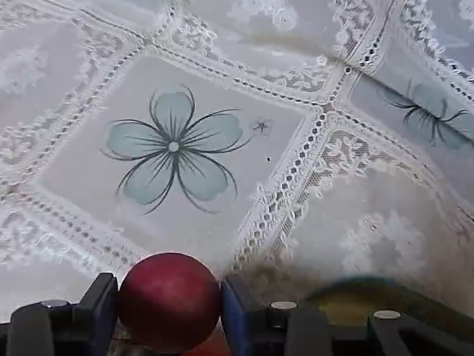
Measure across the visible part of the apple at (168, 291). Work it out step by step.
Actual size ~ 2.9 cm
Edge pixels: (168, 253), (168, 353)
Apparent size = 353 - 253 = 100 px
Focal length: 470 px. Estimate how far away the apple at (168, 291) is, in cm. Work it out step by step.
Depth = focal length * actual size / apparent size = 470 * 2.9 / 100 = 13.6 cm
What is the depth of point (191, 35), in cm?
30.7
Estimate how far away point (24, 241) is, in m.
0.241
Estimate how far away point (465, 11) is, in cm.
26.5
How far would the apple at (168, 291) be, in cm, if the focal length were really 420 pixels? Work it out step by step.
Depth = focal length * actual size / apparent size = 420 * 2.9 / 100 = 12.2 cm
